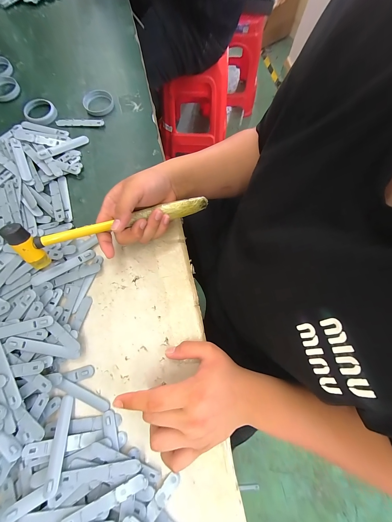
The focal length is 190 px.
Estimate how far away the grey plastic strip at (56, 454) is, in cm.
23.8
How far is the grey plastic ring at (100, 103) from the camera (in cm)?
39.4
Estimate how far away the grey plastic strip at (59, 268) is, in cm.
30.2
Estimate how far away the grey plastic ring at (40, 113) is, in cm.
38.5
